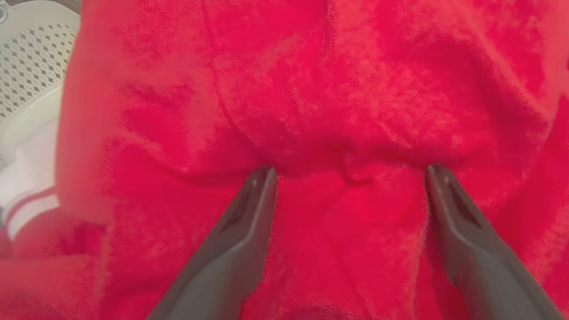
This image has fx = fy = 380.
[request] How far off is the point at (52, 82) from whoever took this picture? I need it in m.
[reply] 0.722 meters
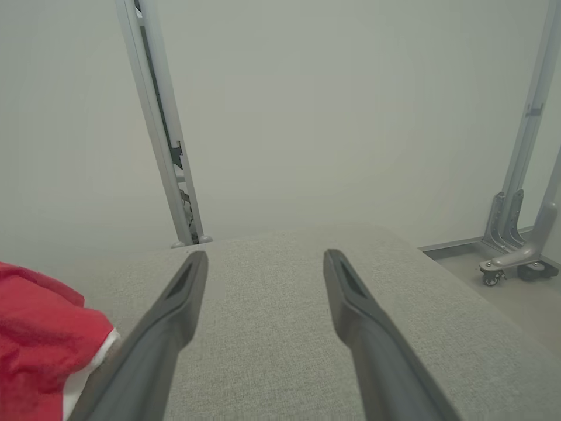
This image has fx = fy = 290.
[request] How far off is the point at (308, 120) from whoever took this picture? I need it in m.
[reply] 0.749 meters
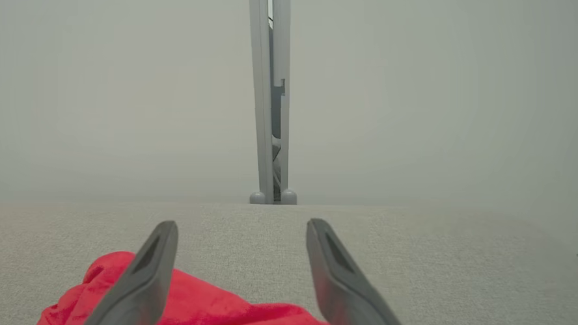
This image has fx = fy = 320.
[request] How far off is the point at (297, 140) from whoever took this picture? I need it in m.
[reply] 0.754 meters
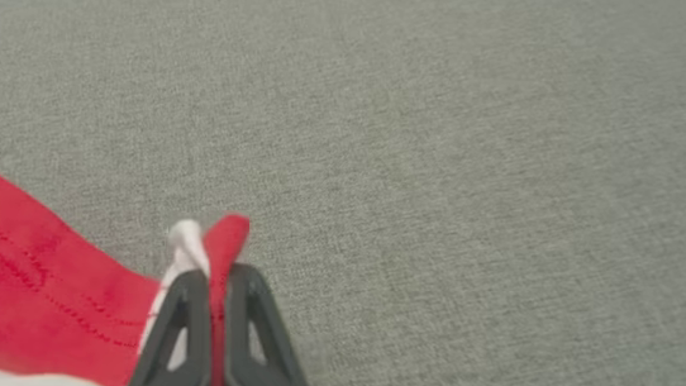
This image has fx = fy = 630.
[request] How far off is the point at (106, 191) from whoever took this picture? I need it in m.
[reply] 0.196 meters
